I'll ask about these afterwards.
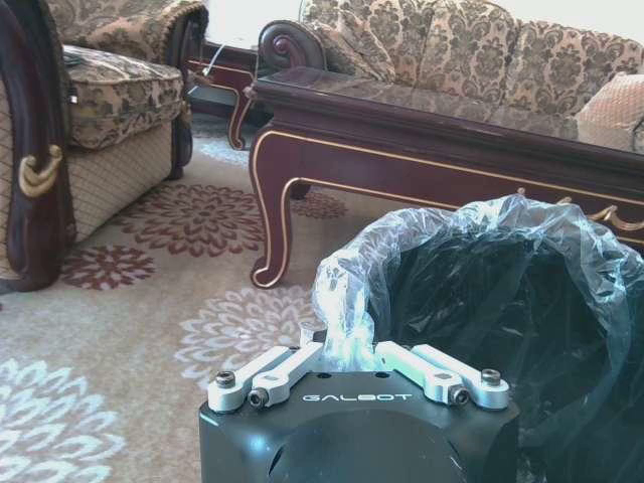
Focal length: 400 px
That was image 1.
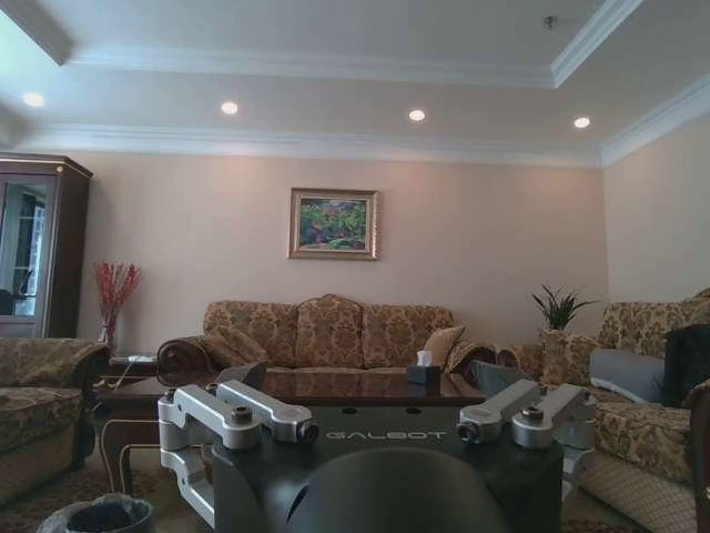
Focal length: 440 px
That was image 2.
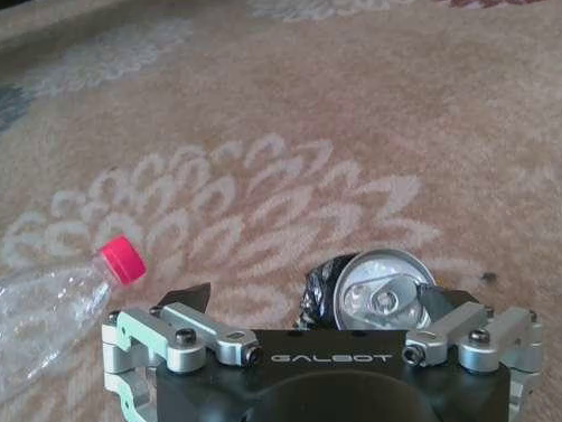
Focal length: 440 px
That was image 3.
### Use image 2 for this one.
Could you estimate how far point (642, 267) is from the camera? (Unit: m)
3.49 m

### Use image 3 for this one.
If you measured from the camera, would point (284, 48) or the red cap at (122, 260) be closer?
The red cap at (122, 260)

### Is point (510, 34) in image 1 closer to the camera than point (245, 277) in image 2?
Yes

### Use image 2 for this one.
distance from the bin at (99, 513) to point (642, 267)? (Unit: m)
3.91 m

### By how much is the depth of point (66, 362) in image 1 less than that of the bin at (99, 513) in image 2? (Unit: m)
0.49 m

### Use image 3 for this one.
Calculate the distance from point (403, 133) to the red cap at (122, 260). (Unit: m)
0.26 m

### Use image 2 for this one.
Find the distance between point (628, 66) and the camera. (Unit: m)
2.81 m

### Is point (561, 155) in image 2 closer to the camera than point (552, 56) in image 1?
No

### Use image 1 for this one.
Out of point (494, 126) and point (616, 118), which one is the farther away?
Point (616, 118)

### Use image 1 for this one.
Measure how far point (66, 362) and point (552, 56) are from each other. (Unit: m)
2.69 m

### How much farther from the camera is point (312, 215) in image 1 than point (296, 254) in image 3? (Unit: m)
1.20 m

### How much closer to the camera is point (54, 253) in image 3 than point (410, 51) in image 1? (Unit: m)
1.90 m

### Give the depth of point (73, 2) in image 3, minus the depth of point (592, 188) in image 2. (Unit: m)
-2.73 m

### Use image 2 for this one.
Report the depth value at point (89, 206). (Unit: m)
3.70 m

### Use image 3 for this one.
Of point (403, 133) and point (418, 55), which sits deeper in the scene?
Point (418, 55)

